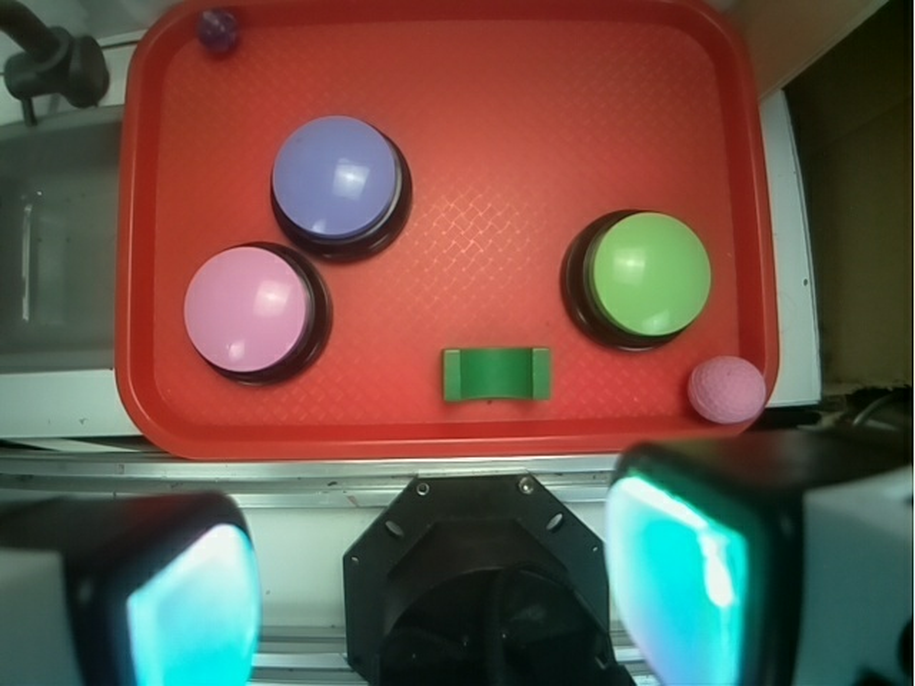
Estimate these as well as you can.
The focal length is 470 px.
**Question:** With the gripper opened to 200 mm, will the green button seen at x=649, y=275 fit between the fingers? Reply YES or NO.
**Answer:** YES

**Question:** Depth of the green button seen at x=649, y=275 from the viewer? No need to be exact. Tell me briefly.
**Answer:** Looks like 266 mm.

**Question:** I want to know how far the red tray seen at x=538, y=117 is from the camera. No need to be exact. Tell me briefly.
**Answer:** Roughly 301 mm.

